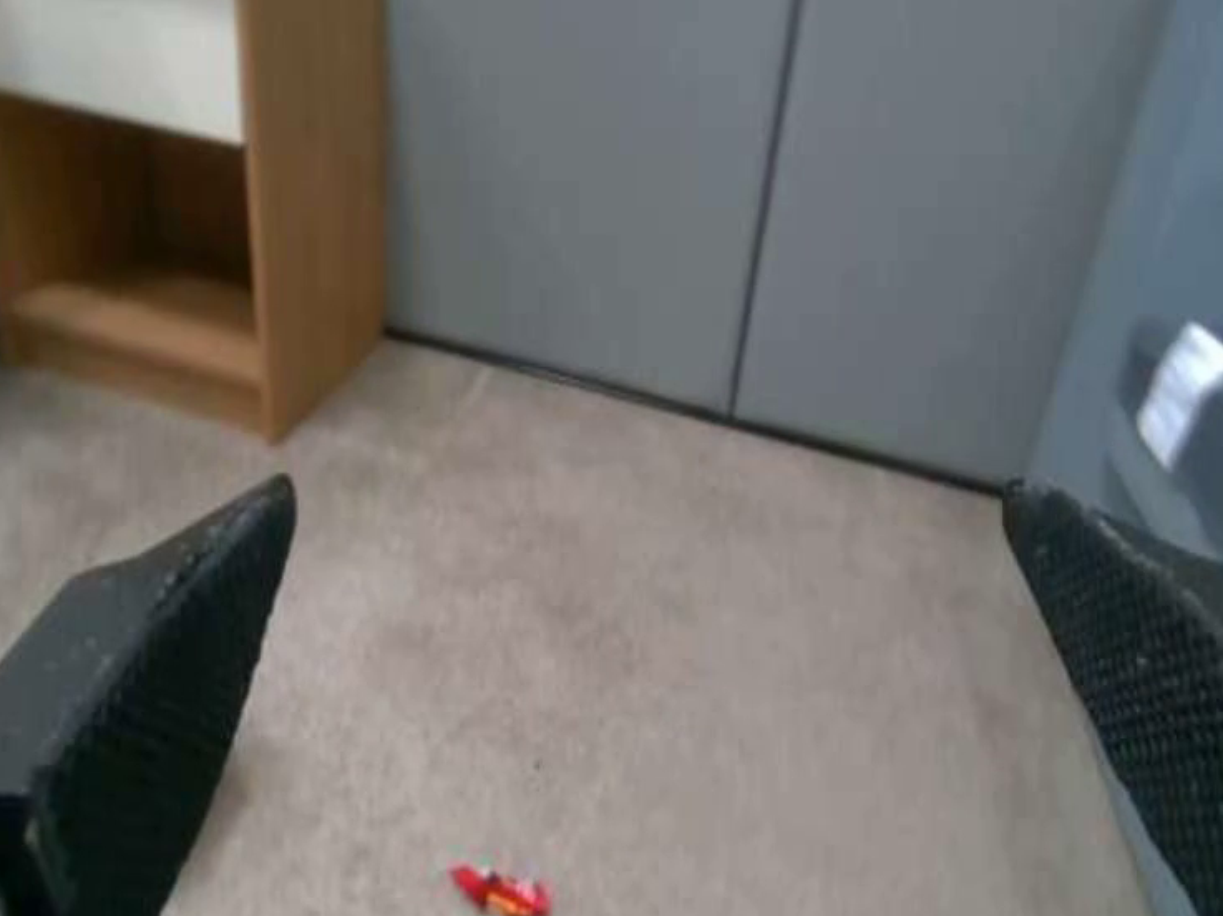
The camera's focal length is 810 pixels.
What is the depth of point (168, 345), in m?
1.05
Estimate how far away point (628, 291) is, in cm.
120.2
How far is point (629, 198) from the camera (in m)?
1.15
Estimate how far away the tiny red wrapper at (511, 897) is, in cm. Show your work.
True span ≈ 7.5 cm
Edges: (454, 882), (551, 908)
Span in pixels = √((551 - 454)² + (908 - 882)²) = 100 px
Depth = focal length × true span / span in pixels = 810 × 7.5 / 100 = 60.8 cm
